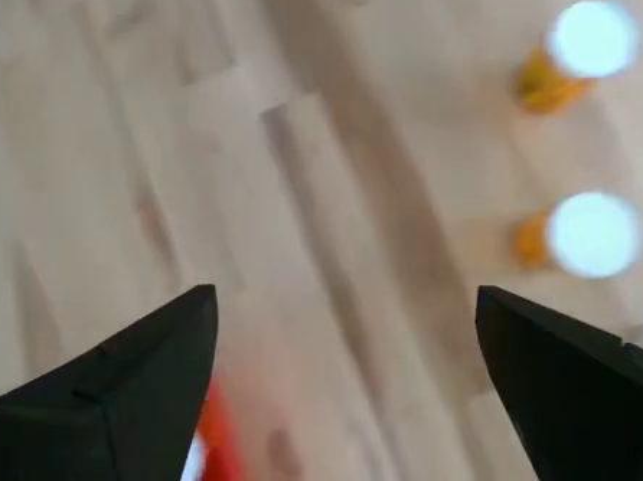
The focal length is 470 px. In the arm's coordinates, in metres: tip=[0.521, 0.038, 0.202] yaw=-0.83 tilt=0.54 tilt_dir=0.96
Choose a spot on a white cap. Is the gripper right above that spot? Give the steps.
White cap: at (594, 222)
Where the gripper would land: (362, 302)
Offset right in the picture: about 0.121 m
Offset up in the picture: about 0.041 m
Picture right, in the arm's axes = (cos(yaw), sin(yaw)) = (cos(-0.83), sin(-0.83)) = (0.675, -0.738)
Picture up, in the arm's axes = (-sin(yaw), cos(yaw)) = (0.738, 0.675)
Move = offset right * picture right + offset up * picture up = 0.121 * (0.675, -0.738) + 0.041 * (0.738, 0.675) = (0.112, -0.062) m
Target = tip + move = (0.521, 0.038) + (0.112, -0.062) = (0.633, -0.024) m
Length of the move = sqrt(0.112^2 + (-0.062)^2) = 0.128 m
Lined up (within 0.02 m)? 0.128 >= 0.02, so no
